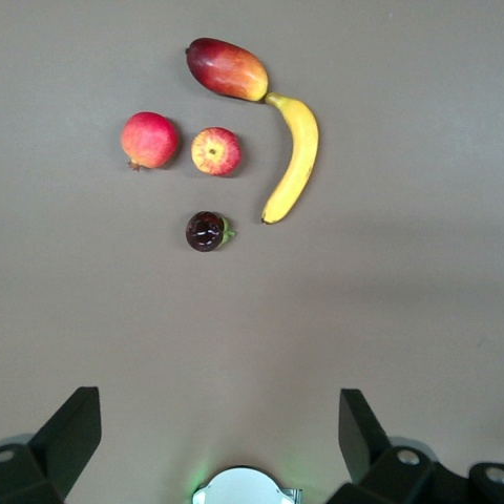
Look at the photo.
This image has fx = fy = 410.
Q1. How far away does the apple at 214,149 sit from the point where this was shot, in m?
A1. about 0.570 m

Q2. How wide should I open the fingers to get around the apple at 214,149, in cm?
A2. about 6.9 cm

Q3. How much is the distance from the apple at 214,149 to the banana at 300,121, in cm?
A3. about 13.0 cm

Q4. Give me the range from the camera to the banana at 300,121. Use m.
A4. about 0.579 m

